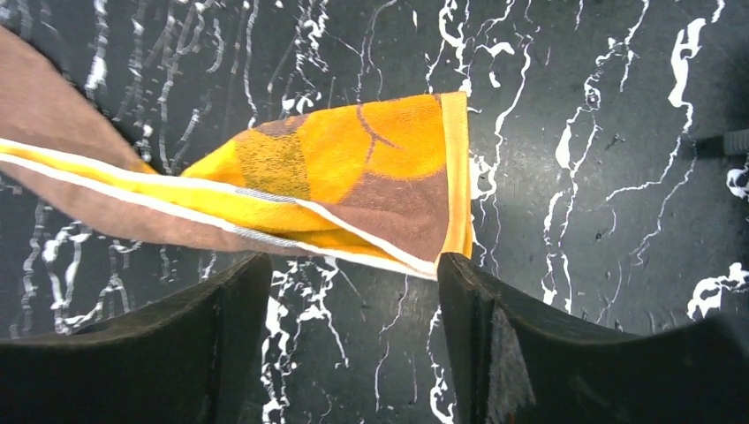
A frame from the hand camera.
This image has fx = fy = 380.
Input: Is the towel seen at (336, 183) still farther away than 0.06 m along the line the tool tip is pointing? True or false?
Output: True.
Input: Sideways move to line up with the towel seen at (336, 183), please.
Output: Left by 0.7 in.
